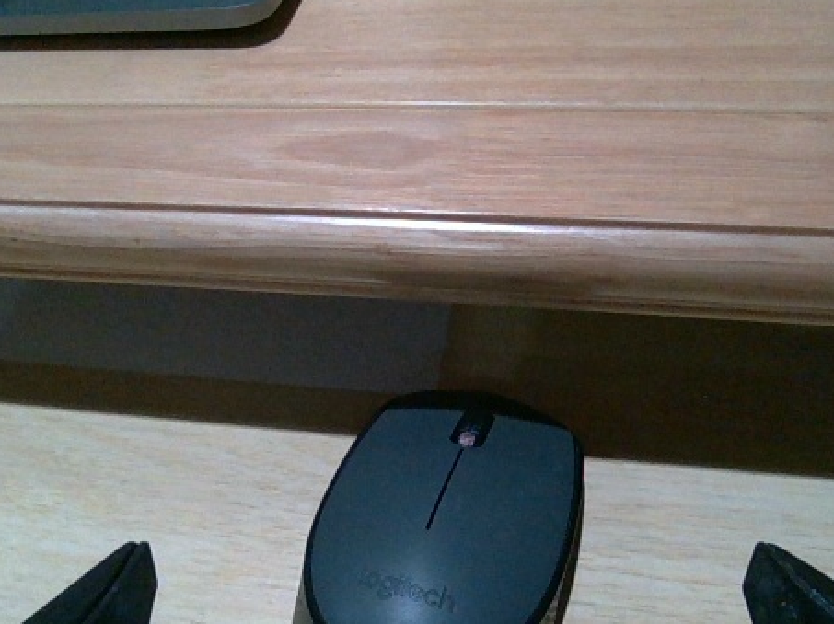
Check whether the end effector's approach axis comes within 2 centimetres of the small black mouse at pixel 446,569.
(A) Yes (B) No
(B) No
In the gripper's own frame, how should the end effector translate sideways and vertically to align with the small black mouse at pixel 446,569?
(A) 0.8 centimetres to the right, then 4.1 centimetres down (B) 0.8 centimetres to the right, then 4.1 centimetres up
(A) 0.8 centimetres to the right, then 4.1 centimetres down
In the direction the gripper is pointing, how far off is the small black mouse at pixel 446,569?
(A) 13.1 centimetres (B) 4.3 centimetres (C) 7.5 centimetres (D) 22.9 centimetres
(B) 4.3 centimetres
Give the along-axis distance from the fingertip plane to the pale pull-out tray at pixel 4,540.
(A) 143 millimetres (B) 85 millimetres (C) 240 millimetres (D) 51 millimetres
(B) 85 millimetres
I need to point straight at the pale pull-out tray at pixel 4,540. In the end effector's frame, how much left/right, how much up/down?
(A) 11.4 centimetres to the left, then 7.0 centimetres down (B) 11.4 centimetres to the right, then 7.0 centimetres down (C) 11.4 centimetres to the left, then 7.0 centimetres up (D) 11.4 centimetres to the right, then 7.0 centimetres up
(A) 11.4 centimetres to the left, then 7.0 centimetres down
